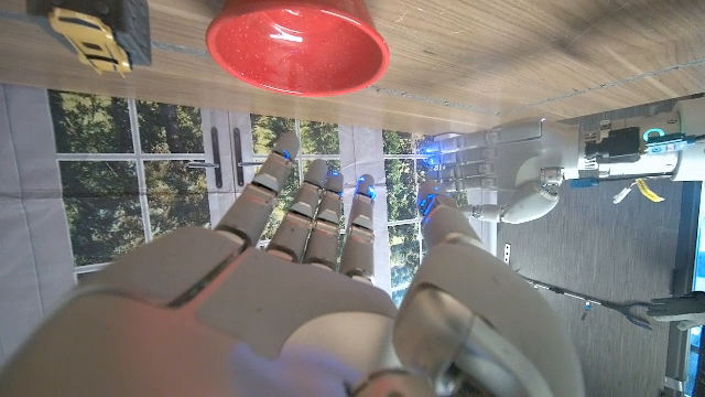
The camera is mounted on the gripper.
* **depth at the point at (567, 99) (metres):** 0.52
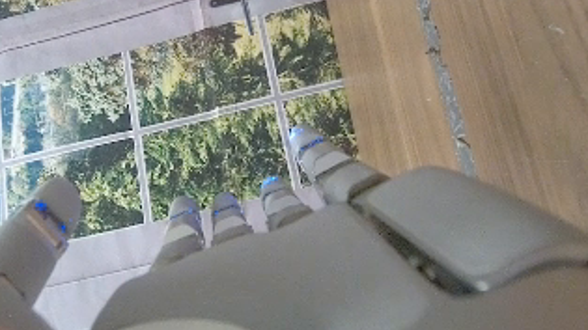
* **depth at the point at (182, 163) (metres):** 0.54
